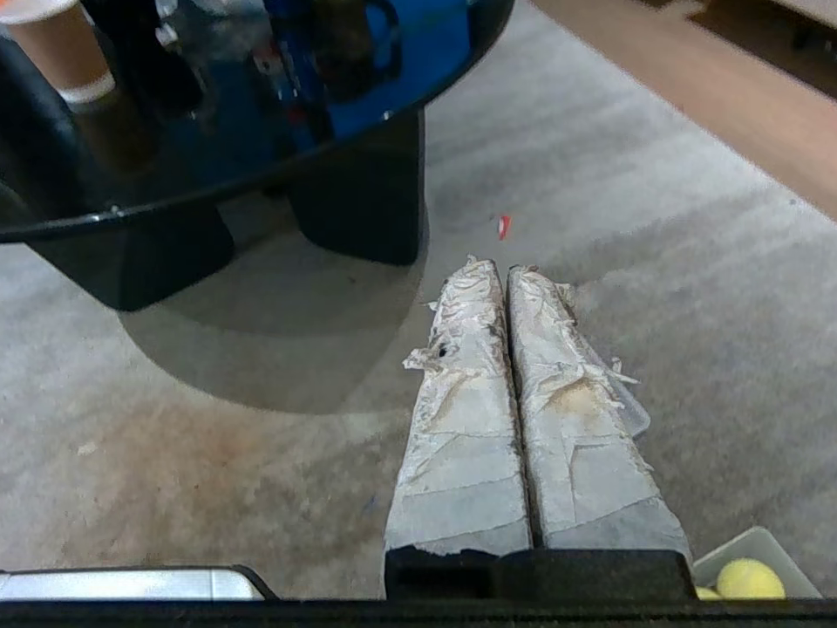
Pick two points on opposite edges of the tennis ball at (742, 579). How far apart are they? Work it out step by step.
Physical size ~ 6.2 cm
Edge pixels: (717, 579), (779, 579)
Size in pixels = 779 - 717 = 62 px
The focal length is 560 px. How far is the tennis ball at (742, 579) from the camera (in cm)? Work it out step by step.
Depth = focal length * physical size / size in pixels = 560 * 6.2 / 62 = 56.0 cm
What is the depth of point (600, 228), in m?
1.049
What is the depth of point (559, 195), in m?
1.120
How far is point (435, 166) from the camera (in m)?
1.226
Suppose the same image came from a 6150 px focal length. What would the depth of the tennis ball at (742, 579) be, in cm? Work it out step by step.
Depth = focal length * physical size / size in pixels = 6150 * 6.2 / 62 = 615.0 cm
